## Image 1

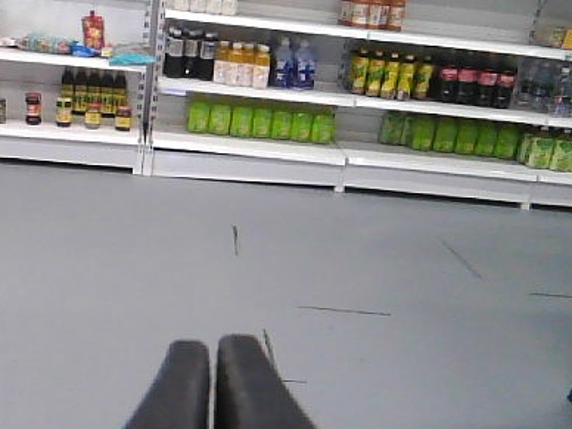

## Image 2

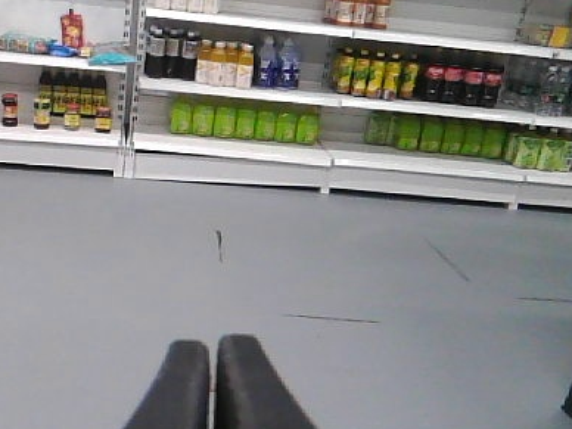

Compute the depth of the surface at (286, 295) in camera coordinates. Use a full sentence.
The surface at (286, 295) lies at roughly 2.28 metres from the camera.

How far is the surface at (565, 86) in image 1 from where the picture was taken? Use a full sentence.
The surface at (565, 86) in image 1 lies at roughly 3.48 metres from the camera.

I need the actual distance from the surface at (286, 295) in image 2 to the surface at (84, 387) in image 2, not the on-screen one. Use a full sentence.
The actual distance between the surface at (286, 295) in image 2 and the surface at (84, 387) in image 2 is close to 0.79 metres.

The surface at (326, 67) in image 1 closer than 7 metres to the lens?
Yes

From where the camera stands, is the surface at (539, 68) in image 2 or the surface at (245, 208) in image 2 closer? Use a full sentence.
From the camera's viewpoint, the closer of the surface at (539, 68) in image 2 and the surface at (245, 208) in image 2 is the surface at (245, 208) in image 2.

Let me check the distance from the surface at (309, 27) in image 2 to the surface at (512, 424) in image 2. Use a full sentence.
In the real scene, the surface at (309, 27) in image 2 and the surface at (512, 424) in image 2 are separated by 1.86 metres, point to point.

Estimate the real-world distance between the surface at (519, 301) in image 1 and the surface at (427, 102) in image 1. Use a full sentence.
From the surface at (519, 301) in image 1 to the surface at (427, 102) in image 1 it is 1.22 metres.

